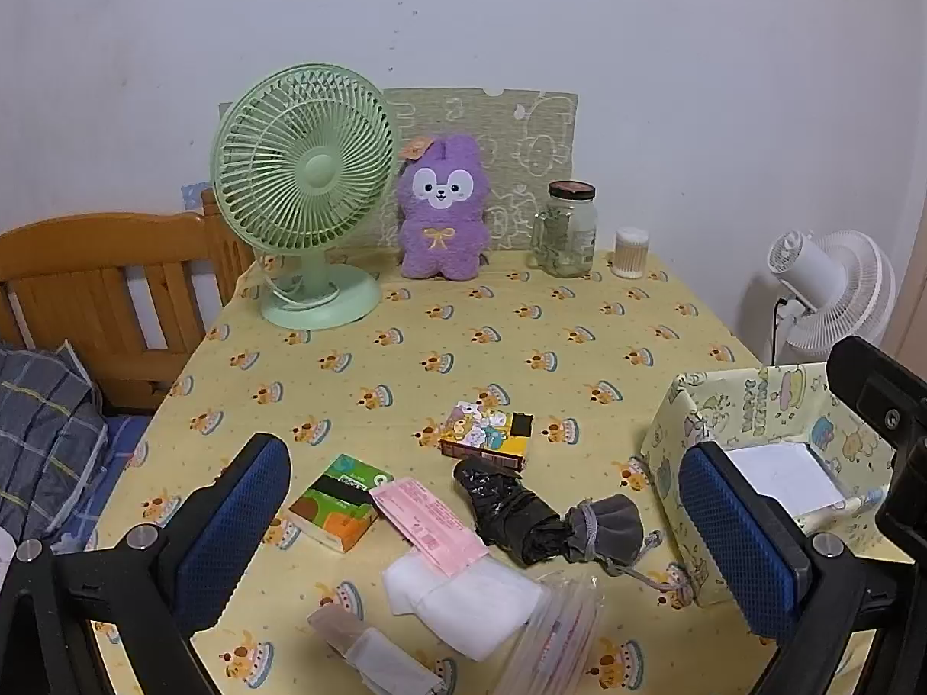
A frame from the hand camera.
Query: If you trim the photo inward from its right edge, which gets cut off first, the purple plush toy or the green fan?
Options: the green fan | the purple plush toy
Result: the purple plush toy
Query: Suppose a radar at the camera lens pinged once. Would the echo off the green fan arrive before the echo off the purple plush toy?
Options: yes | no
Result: yes
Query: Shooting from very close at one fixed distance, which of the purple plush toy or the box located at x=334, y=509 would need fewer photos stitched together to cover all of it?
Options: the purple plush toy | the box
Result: the box
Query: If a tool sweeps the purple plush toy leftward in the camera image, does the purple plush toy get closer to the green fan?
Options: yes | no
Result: yes
